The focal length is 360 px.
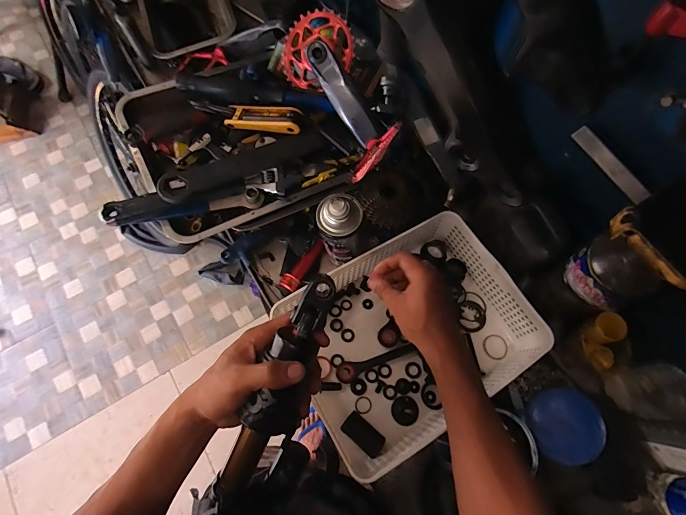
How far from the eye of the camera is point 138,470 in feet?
1.092

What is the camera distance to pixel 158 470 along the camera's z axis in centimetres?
33.4

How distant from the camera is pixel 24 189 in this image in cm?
157.3

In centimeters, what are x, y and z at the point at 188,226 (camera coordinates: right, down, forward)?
(-24.3, -4.9, 56.3)

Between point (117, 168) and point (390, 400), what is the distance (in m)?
1.566

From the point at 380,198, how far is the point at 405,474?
0.398 metres

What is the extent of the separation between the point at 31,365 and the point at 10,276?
0.394 meters

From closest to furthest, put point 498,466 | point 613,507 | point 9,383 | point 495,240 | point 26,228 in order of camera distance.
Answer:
point 498,466 < point 495,240 < point 613,507 < point 9,383 < point 26,228

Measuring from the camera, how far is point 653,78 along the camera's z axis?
331 mm

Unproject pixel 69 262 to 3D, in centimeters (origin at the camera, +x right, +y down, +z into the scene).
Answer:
(-114.1, 1.9, 149.8)

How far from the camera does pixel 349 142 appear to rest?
2.027 ft

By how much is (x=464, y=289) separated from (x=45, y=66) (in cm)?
237.0

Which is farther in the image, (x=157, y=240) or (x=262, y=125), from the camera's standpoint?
(x=157, y=240)

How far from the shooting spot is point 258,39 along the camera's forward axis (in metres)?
0.662

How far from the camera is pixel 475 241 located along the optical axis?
0.555 metres

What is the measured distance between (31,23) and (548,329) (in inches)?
114.20

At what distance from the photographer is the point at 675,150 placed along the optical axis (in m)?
0.335

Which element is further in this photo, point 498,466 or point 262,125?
point 262,125

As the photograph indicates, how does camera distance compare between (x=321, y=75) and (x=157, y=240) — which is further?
(x=157, y=240)

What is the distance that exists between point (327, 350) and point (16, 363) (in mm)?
1469

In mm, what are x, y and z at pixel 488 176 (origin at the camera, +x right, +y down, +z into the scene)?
(86, -48, 213)

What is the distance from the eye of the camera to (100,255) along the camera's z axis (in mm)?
1488

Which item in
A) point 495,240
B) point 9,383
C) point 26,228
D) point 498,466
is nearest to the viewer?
point 498,466
